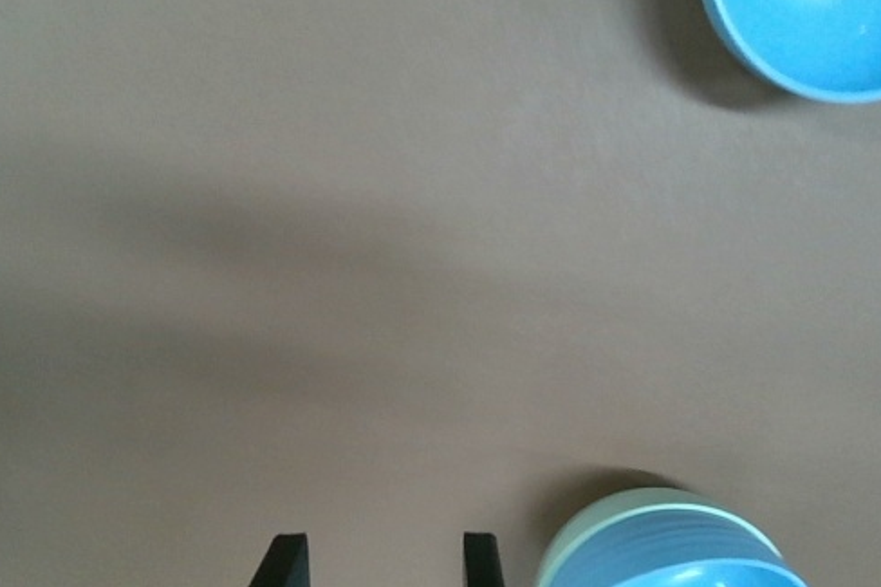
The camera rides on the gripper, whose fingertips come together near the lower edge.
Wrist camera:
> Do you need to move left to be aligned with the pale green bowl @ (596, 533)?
nope
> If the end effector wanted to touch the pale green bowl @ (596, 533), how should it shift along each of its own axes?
92 mm right / 64 mm down / 174 mm forward
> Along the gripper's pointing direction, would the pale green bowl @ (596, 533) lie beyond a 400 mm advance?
nope
